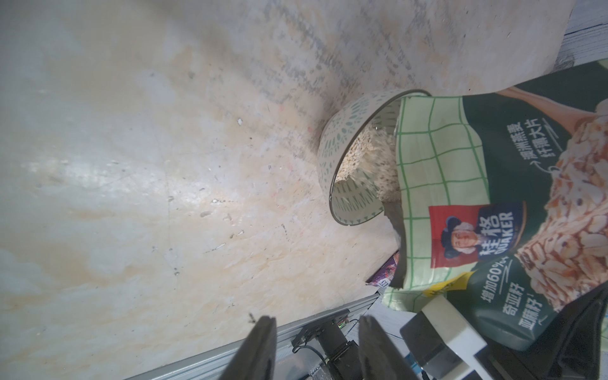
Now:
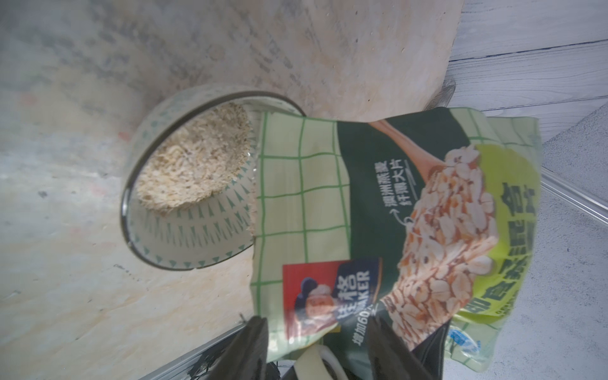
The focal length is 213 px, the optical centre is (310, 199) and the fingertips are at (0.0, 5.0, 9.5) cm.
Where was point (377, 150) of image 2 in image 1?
[508, 114]
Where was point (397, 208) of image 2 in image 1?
[538, 160]
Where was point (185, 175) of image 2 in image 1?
[355, 155]
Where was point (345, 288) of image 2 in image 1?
[488, 226]
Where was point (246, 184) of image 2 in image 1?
[381, 160]
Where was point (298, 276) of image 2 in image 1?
[442, 214]
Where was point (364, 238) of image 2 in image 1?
[502, 187]
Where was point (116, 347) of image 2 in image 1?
[265, 294]
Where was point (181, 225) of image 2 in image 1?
[336, 196]
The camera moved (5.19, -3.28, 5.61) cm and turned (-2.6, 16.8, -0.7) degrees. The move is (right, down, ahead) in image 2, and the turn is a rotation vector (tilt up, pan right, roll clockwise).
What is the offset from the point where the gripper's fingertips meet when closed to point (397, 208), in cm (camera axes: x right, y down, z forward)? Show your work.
Match in image 1: (538, 160)
Lens distortion: small
Corrected for the turn = (538, 160) rotated by (2.6, -16.8, 0.7) degrees = (435, 161)
Shift in y = 161 - 208 = -47 px
Pixels from centre = 161 - 199 = -38 px
Depth = (focal length × move down - pixels from centre × move ahead) / shift = (213 × (-3.28) - (-38) × 5.61) / (-47) = (-698.64 - (-213.18)) / (-47) = -485.46 / (-47) = 10.3 cm
Right of the camera = (x - centre x) × depth / focal length = (397 - 310) × 10.3 / 213 = 4.2 cm
Down from the camera = (y - centre y) × depth / focal length = (208 - 199) × 10.3 / 213 = 0.4 cm
From the fingertips = (right, down, depth) - fingertips = (4.2, 0.4, 10.3) - (0.0, 5.0, 9.5) = (4.2, -4.6, 0.8) cm
Would closing now pinch that exact spot? no
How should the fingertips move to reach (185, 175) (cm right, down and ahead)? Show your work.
Match in image 1: (355, 155)
Lens distortion: small
Corrected for the turn = (355, 155) rotated by (2.6, -16.8, 0.7) degrees = (293, 146)
Shift in x = 293 - 185 = 108 px
Pixels from centre = 293 - 310 = -17 px
Depth = (focal length × move right - pixels from centre × move ahead) / shift = (213 × 5.19 - (-17) × 5.61) / 108 = (1105.47 - (-95.37)) / 108 = 1200.84 / 108 = 11.1 cm
Right of the camera = (x - centre x) × depth / focal length = (185 - 310) × 11.1 / 213 = -6.5 cm
Down from the camera = (y - centre y) × depth / focal length = (175 - 199) × 11.1 / 213 = -1.3 cm
From the fingertips = (right, down, depth) - fingertips = (-6.5, -1.3, 11.1) - (0.0, 5.0, 9.5) = (-6.5, -6.3, 1.6) cm
Would closing now pinch that exact spot? no
